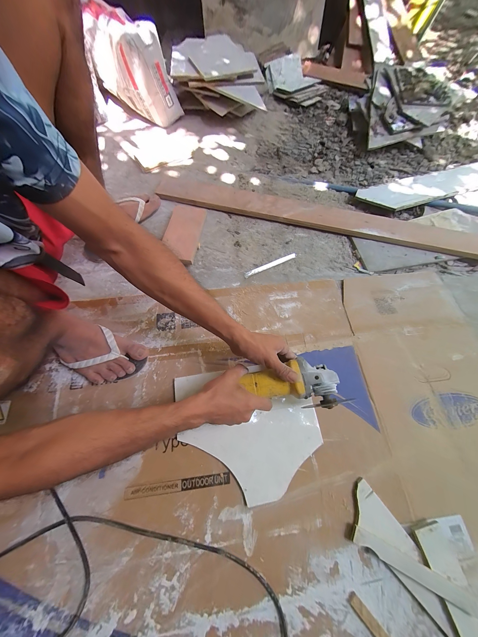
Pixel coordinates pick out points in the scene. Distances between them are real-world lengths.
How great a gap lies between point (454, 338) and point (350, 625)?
0.619 meters

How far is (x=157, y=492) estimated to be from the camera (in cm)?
38.7

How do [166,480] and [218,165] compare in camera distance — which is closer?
[166,480]

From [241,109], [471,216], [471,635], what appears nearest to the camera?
[471,635]

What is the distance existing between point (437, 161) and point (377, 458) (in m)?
1.206

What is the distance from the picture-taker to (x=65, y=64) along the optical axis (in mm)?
288

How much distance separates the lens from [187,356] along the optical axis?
0.486 meters

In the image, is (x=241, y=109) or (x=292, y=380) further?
(x=241, y=109)

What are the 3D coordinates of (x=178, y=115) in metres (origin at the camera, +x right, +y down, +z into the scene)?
(-0.254, -0.856, 0.847)

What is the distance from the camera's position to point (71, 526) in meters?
0.359

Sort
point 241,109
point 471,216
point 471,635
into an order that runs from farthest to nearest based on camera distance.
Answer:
point 241,109 → point 471,216 → point 471,635

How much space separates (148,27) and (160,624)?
1465mm

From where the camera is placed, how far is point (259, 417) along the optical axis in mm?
438

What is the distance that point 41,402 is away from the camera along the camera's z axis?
43.6 cm

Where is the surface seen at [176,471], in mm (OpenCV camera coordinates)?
(-125, 305, 402)

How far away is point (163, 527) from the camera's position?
367mm

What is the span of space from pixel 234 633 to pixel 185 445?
282 millimetres

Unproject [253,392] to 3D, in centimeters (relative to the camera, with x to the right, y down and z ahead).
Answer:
(2.7, 14.0, 37.9)

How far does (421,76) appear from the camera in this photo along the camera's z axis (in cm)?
81.8

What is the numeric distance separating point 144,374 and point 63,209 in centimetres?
34.8

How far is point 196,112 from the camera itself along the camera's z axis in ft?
2.856

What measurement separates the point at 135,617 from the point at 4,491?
324 millimetres

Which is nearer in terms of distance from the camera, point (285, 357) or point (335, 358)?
point (285, 357)
